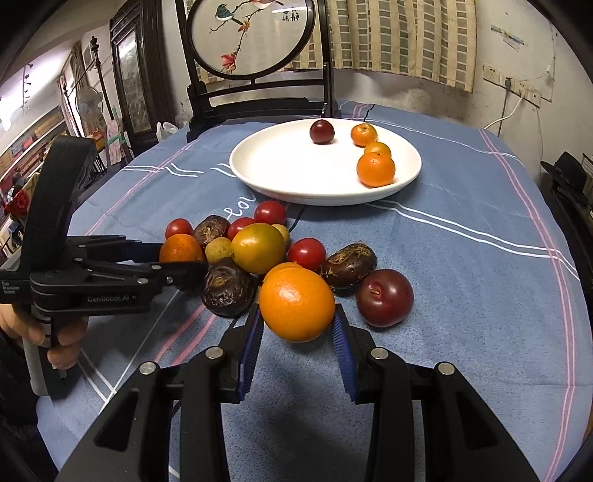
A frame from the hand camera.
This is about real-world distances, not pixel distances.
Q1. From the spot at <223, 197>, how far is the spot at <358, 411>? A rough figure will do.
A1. approximately 263 mm

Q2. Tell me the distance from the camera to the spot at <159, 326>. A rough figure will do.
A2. approximately 159 mm

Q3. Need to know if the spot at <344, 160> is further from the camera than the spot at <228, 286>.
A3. yes

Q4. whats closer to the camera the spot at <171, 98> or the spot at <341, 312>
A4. the spot at <341, 312>

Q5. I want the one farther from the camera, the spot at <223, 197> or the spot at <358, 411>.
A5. the spot at <223, 197>

